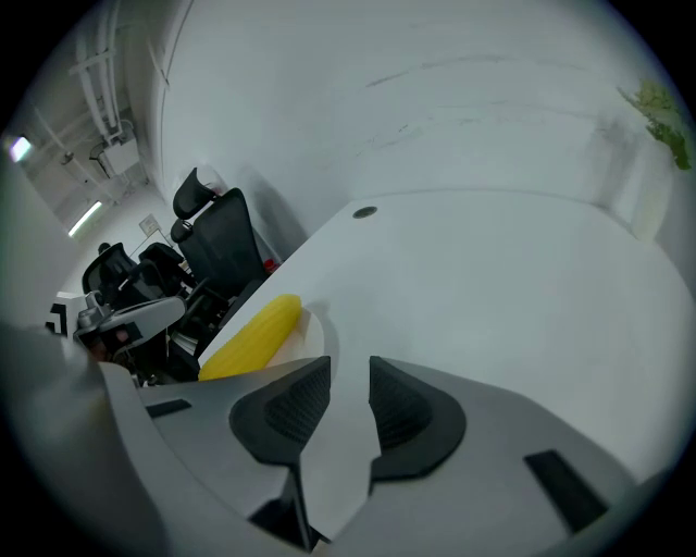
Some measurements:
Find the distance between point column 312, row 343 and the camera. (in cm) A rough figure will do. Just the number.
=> 19
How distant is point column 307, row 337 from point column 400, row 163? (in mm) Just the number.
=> 482
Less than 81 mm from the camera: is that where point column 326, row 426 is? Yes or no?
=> No.
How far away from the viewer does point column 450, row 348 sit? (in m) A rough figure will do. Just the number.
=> 0.13
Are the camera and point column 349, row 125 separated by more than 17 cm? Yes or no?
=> Yes.
